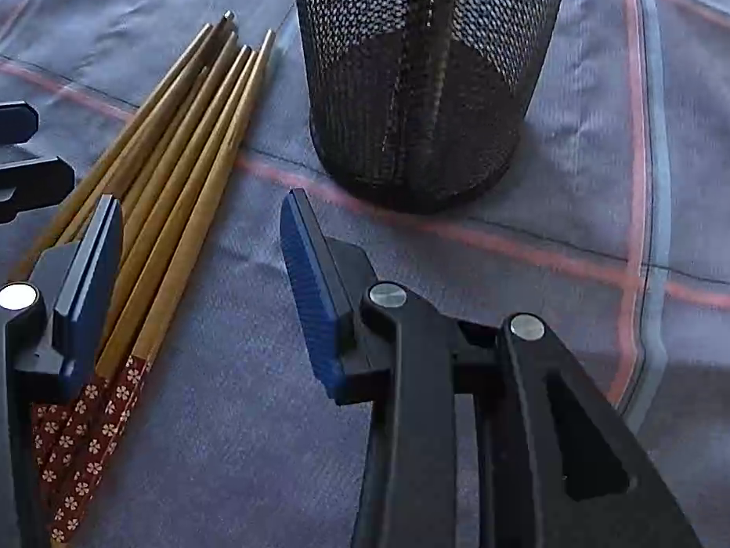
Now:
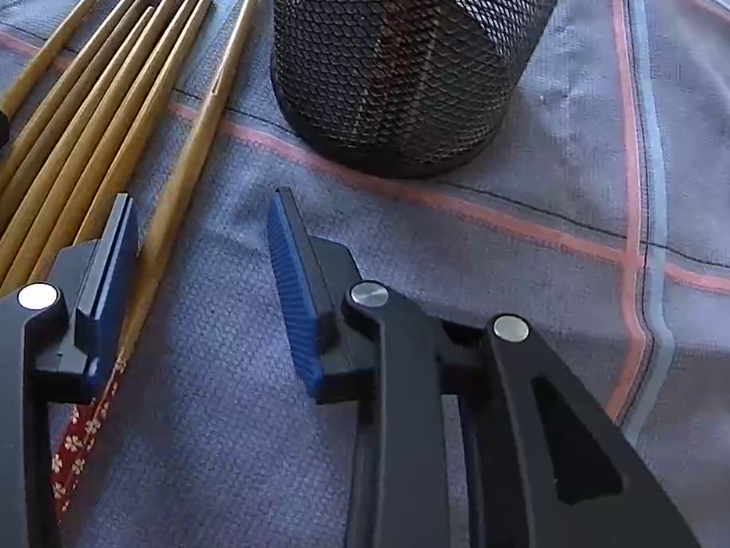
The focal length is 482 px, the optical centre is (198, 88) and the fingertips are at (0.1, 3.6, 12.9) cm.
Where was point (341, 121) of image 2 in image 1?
[363, 165]
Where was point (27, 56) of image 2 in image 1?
[100, 114]
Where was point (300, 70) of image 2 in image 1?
[329, 124]
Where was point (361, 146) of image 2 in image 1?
[381, 186]
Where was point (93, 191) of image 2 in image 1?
[156, 233]
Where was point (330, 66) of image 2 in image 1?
[352, 120]
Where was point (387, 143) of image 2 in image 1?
[403, 184]
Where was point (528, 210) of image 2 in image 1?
[533, 238]
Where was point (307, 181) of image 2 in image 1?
[338, 218]
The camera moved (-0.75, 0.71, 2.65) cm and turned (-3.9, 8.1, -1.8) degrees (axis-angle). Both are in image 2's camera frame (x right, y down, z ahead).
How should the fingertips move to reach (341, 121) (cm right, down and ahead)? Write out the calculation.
Same point in image 1: (363, 165)
Lens distortion: too large to triangulate
Depth ~ 12.5 cm
Right of the camera = (x - centre x) * depth / focal length = (341 - 198) * 12.5 / 482 = 3.7 cm
Down from the camera = (y - centre y) * depth / focal length = (121 - 88) * 12.5 / 482 = 0.9 cm
Offset = (right, down, depth) - fingertips = (3.7, 0.9, 12.5) - (0.1, 3.6, 12.9) = (3.6, -2.7, -0.4) cm
Between the fingers? no
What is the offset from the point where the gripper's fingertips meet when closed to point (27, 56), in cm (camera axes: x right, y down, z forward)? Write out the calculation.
Same point in image 1: (100, 114)
Lens distortion: too large to triangulate
Depth ~ 17.7 cm
Right of the camera ~ -6.6 cm
Down from the camera ~ -1.2 cm
Offset = (right, down, depth) - fingertips = (-6.6, -1.2, 17.7) - (0.1, 3.6, 12.9) = (-6.7, -4.8, 4.8) cm
Between the fingers? no
